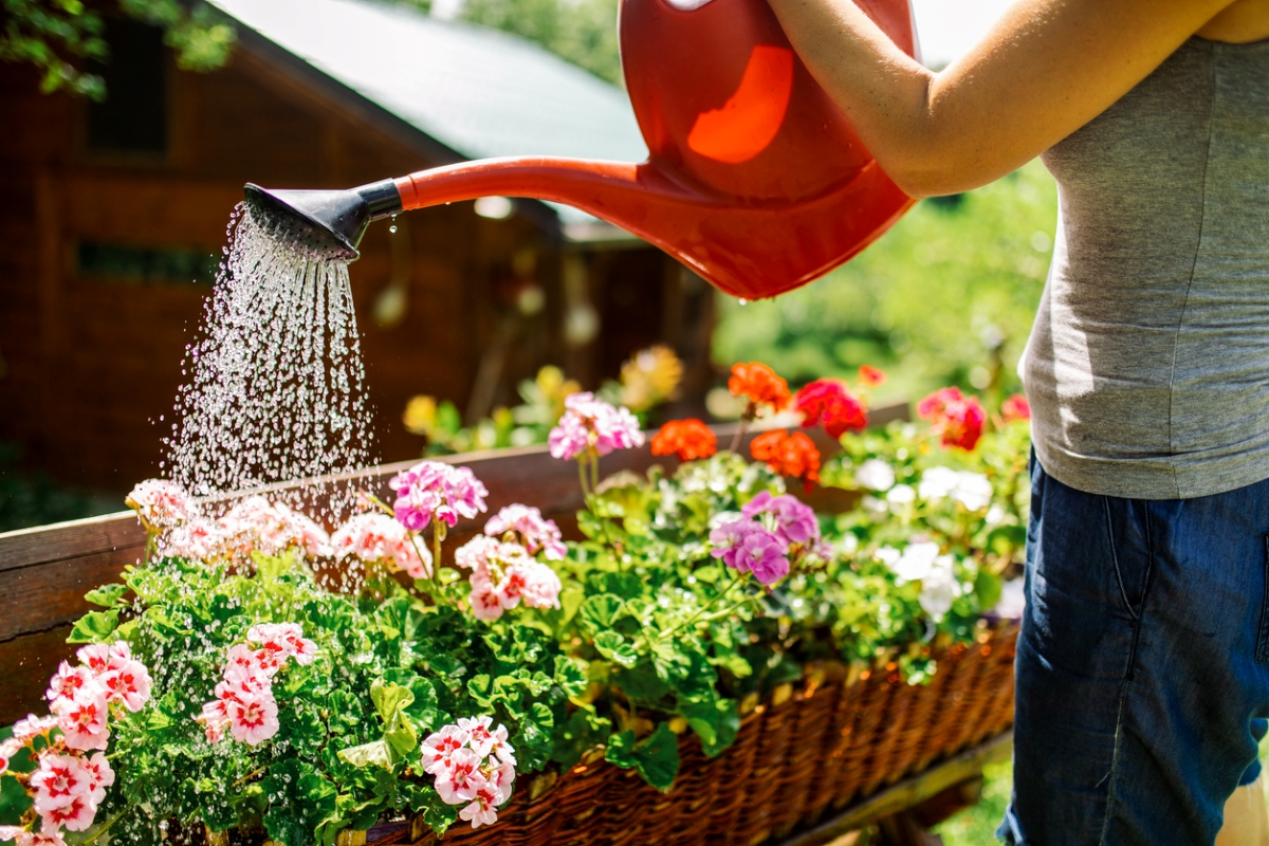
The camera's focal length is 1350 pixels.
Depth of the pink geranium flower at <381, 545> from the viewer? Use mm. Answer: About 1050 millimeters.
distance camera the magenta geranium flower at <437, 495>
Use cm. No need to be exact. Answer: About 103 centimeters.
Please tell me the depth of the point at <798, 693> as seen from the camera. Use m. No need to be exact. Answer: About 1.18 meters.
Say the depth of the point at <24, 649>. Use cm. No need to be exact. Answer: About 98 centimeters.
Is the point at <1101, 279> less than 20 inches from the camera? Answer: No.
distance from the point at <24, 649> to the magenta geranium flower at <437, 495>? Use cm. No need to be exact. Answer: About 32 centimeters.
